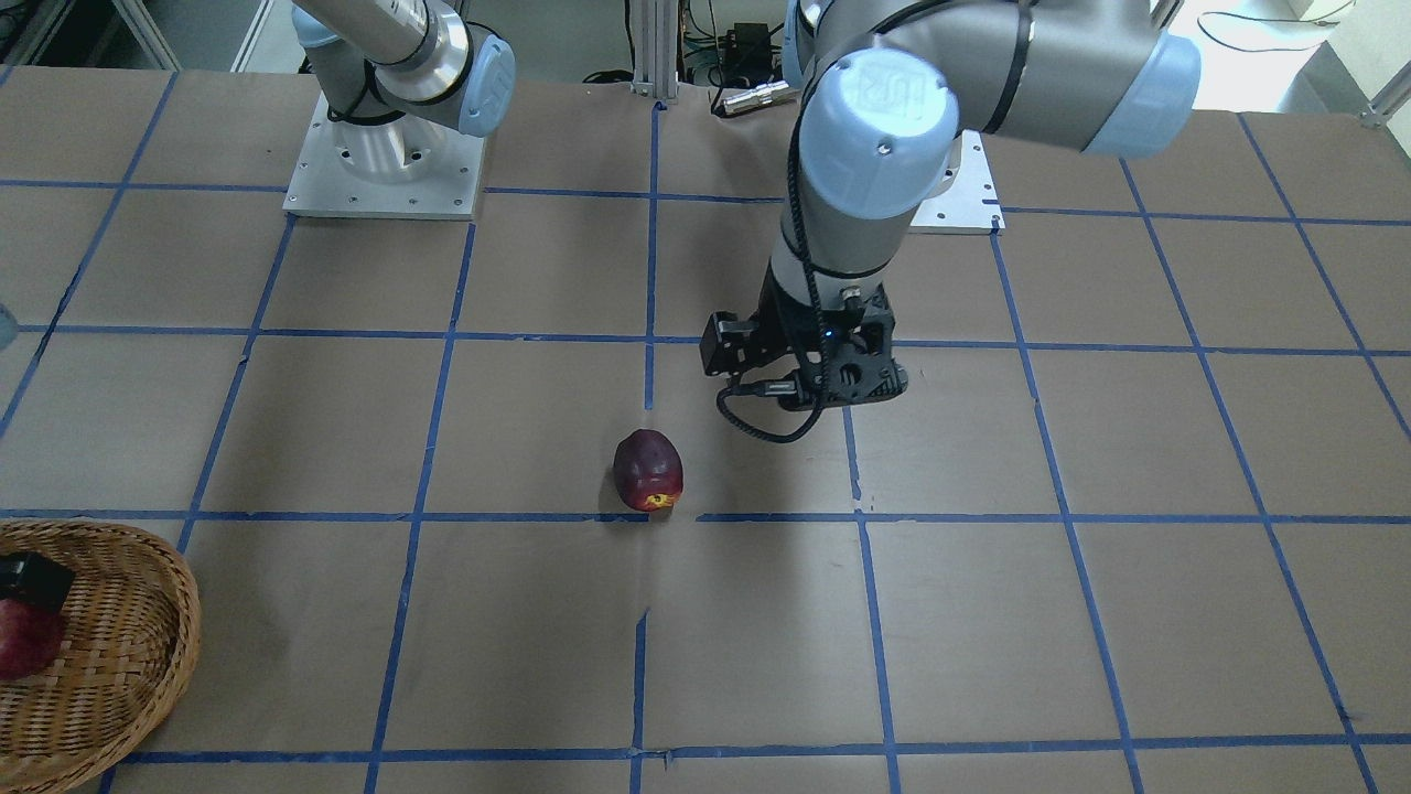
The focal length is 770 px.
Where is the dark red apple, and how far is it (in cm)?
(647, 465), 80.5 cm
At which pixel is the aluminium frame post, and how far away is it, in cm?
(654, 22), 109.0 cm
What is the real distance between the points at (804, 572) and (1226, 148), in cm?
98.7
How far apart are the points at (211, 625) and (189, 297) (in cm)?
43.7
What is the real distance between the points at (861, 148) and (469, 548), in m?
0.63
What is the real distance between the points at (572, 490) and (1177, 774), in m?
0.67
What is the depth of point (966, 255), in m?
1.07
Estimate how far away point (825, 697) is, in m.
0.77
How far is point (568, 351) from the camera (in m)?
0.96
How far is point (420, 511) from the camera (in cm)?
84.4
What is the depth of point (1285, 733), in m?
0.77
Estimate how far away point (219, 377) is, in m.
0.91
